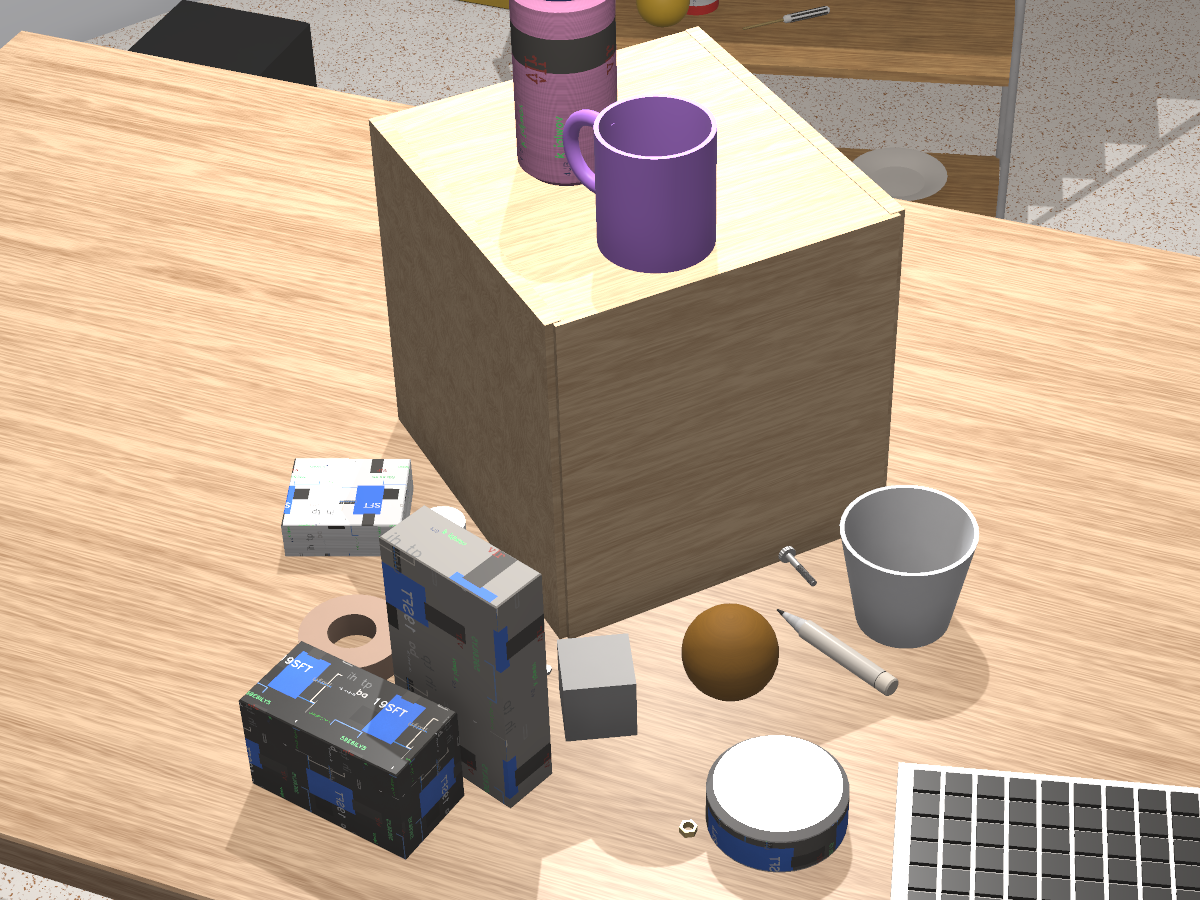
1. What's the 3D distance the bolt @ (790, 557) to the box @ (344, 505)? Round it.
0.3 m
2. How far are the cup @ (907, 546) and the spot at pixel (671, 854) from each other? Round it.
0.3 m
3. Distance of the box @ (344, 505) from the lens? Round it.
1.6 m
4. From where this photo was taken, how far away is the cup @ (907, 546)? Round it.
1.6 m
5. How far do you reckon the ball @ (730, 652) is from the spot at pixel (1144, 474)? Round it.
0.4 m
